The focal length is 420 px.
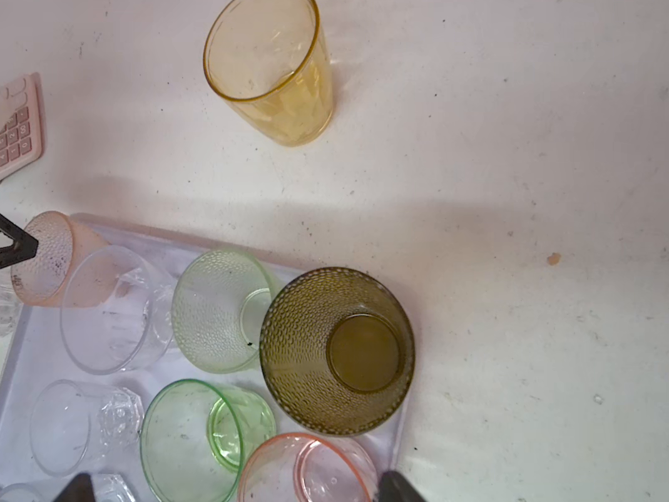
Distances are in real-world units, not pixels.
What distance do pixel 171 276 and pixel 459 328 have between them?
9.08 inches

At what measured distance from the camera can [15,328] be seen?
14.65 inches

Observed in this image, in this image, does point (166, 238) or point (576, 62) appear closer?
point (576, 62)

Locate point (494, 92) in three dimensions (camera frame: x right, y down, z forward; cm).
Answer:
(10.4, -10.2, 32.9)

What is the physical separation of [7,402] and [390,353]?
0.387 meters

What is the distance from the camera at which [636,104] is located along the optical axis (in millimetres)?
308

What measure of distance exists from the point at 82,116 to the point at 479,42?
0.392 meters

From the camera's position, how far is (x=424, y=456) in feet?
0.940

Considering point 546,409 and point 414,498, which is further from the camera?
point 546,409

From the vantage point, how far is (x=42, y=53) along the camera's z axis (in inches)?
18.49

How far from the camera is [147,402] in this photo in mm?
333

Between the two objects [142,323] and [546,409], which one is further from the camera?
[142,323]

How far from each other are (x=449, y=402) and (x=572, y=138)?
0.572 feet

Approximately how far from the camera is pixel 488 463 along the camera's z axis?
0.280 m

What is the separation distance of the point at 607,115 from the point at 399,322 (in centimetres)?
19.3

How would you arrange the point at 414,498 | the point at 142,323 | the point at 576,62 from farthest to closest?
the point at 142,323, the point at 576,62, the point at 414,498

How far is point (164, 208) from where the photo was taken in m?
0.375

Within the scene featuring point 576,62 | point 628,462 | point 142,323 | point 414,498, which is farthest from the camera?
point 142,323

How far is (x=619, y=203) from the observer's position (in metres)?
0.298

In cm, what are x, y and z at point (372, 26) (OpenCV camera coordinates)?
(2.6, -17.1, 36.2)

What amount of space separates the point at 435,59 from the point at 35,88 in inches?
17.85

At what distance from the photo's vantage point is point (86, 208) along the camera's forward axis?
0.398 m

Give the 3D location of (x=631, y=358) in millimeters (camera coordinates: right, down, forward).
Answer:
(156, 56, 279)
